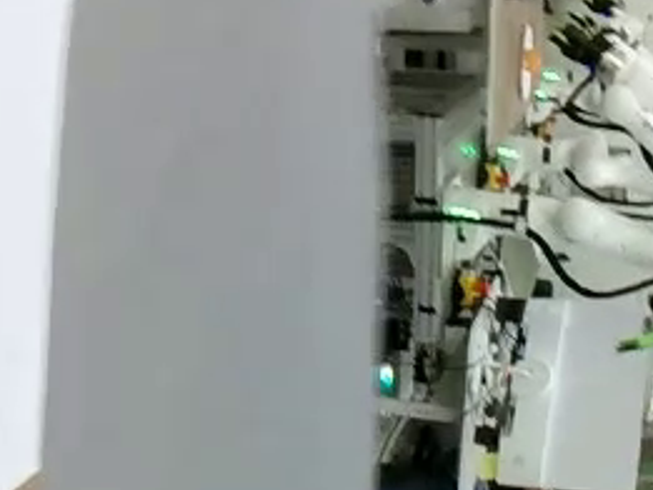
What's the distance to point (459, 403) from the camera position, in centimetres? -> That's 250.1 centimetres.
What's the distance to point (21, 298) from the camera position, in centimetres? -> That's 41.8 centimetres.
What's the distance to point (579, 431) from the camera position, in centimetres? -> That's 229.8 centimetres.
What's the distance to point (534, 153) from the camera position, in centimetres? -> That's 267.9 centimetres.
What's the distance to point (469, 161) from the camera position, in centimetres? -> That's 252.5 centimetres.
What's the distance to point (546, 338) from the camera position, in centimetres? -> That's 239.1 centimetres.
